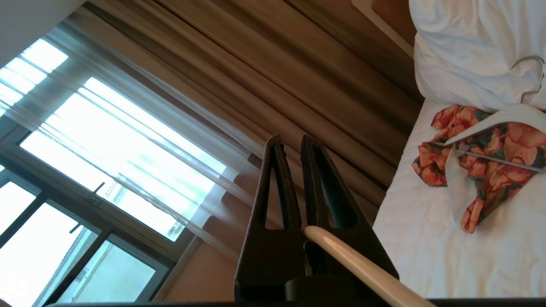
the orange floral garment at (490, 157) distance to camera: 2.1 ft
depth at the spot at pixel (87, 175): 4.9 ft
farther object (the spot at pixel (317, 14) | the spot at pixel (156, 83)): The spot at pixel (317, 14)
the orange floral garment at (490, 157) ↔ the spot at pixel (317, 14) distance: 5.2 ft
